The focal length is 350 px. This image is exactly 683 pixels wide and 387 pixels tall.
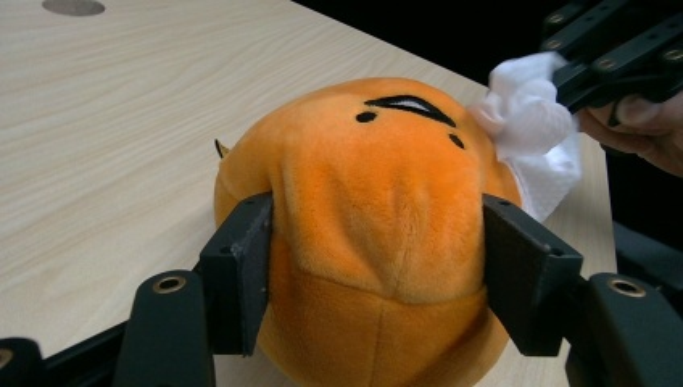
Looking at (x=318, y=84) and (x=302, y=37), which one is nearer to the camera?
(x=318, y=84)

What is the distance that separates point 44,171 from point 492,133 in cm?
22.7

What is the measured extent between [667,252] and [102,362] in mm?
1603

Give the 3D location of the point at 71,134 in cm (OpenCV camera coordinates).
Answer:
(-16.7, -3.7, 21.5)

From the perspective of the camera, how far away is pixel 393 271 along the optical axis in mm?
77

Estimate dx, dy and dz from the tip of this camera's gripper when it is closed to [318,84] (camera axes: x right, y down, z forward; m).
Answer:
(-0.032, -0.110, 0.216)

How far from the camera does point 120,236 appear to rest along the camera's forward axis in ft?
0.570

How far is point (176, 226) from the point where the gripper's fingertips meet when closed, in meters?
0.121

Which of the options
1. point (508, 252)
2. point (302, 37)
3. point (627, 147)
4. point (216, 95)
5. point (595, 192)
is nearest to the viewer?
point (508, 252)

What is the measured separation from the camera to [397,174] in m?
0.083

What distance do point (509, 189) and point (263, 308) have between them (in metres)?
0.084

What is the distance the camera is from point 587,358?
0.209ft

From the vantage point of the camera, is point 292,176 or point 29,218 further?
point 29,218

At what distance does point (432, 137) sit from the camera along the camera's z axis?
3.55 inches

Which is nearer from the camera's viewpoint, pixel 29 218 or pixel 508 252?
pixel 508 252

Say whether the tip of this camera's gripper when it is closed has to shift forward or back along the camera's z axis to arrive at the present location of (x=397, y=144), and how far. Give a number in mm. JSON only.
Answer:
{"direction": "back", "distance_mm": 27}

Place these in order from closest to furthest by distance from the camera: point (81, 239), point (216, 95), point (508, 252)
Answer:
point (508, 252) → point (81, 239) → point (216, 95)

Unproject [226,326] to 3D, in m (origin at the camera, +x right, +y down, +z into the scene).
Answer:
(-0.023, 0.027, 0.070)

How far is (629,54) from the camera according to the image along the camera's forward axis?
14.7 centimetres

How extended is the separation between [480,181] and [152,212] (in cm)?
16.9

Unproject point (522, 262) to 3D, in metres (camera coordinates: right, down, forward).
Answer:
(0.038, 0.014, 0.073)

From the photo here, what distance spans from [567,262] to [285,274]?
5.9cm

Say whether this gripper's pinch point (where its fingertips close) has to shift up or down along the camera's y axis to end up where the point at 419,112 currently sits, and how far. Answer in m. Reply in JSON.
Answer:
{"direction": "up", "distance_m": 0.031}

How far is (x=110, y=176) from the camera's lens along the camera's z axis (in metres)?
0.199

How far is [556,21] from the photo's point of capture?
0.185 metres

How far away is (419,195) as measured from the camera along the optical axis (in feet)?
0.266

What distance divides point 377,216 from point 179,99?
241mm
